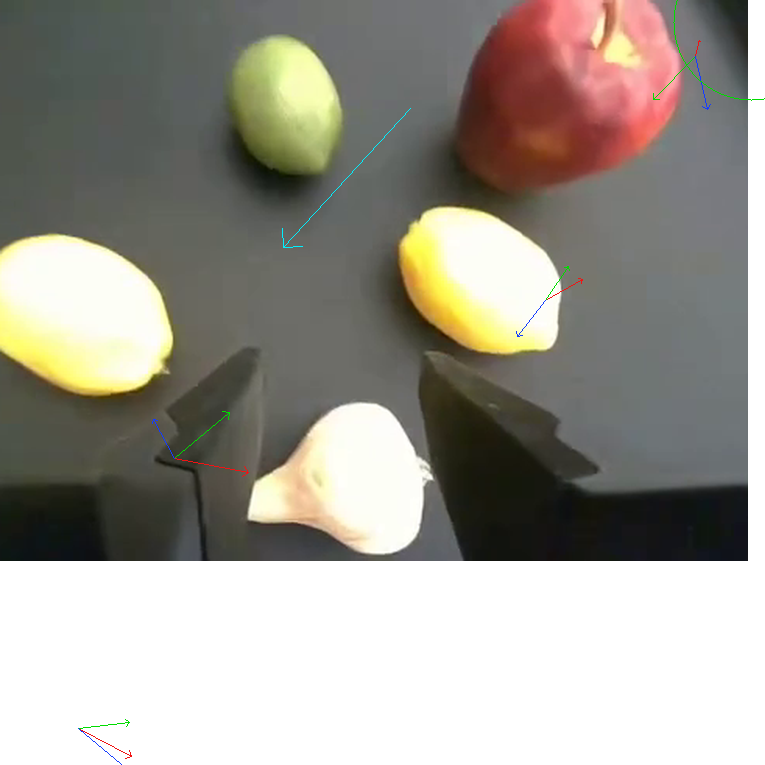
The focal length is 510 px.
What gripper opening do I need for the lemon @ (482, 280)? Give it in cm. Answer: 6.8 cm
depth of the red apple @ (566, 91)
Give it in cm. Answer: 18.2 cm
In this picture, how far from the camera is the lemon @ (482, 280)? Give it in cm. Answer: 18.5 cm
